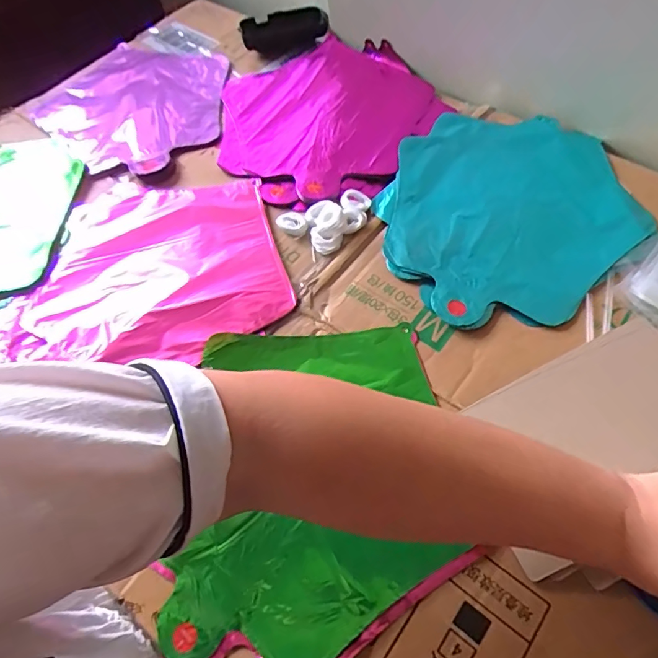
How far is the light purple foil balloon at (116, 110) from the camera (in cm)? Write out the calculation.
Edges: (27, 110), (220, 110)
Real span ≈ 23.2 cm
Span in pixels = 220 − 27 = 193 px
Focal length ≈ 470 px
Distance from the camera = focal length × real span / span in pixels = 470 × 23.2 / 193 = 56.5 cm
